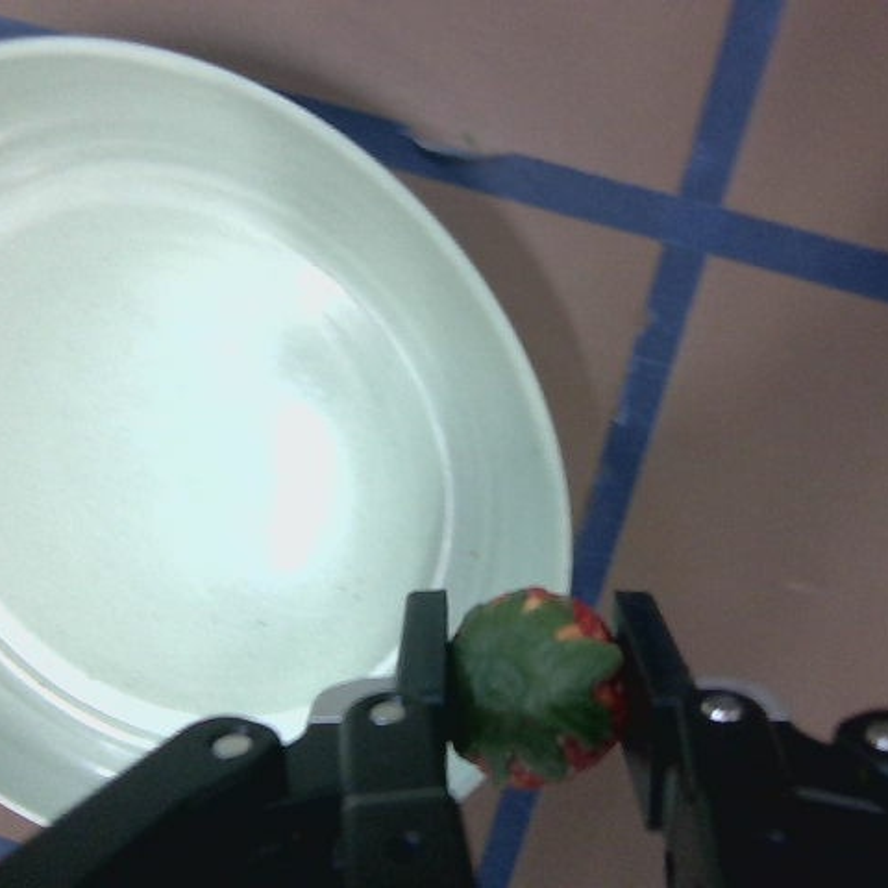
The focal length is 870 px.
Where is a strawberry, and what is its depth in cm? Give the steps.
Position in the image: (535, 655)
Opposite edges: (534, 587), (541, 785)
Apparent size = sqrt((541 - 534)^2 + (785 - 587)^2) = 198 px
Real size: about 3.0 cm
Depth = focal length * real size / apparent size = 870 * 3.0 / 198 = 13.2 cm
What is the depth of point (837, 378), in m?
0.19
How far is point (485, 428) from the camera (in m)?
0.19
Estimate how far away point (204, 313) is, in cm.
19.8
